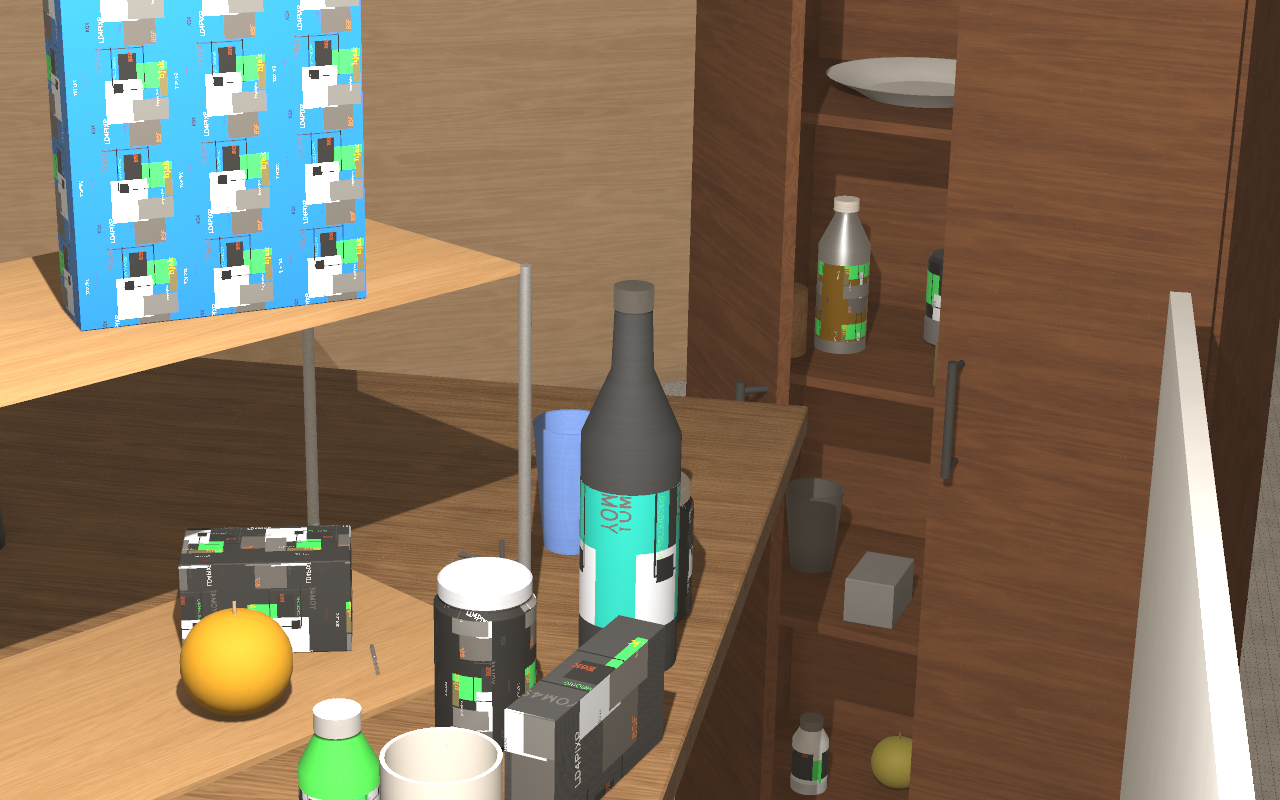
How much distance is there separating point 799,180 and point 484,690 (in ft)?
4.570

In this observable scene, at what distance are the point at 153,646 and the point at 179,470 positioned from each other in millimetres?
396

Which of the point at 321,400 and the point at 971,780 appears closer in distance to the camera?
the point at 321,400

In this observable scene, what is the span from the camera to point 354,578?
1.907m

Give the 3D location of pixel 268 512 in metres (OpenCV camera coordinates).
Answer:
(-0.332, 0.101, 2.055)

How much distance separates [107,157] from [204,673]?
0.381 meters

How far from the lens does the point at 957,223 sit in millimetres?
2497

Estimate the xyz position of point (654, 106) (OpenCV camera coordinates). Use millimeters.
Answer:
(28, -559, 4377)

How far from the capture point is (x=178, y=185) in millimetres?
1515

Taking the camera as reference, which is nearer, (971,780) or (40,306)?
(40,306)

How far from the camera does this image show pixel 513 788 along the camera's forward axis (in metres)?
1.517

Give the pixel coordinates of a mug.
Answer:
(441, 765)

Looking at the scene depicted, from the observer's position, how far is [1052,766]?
103.69 inches

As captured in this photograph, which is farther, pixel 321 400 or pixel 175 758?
pixel 321 400

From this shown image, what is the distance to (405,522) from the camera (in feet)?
6.691

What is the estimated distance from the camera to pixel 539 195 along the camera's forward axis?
4363mm

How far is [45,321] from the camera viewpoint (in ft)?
5.039

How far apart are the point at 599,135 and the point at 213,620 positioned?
2.799 metres
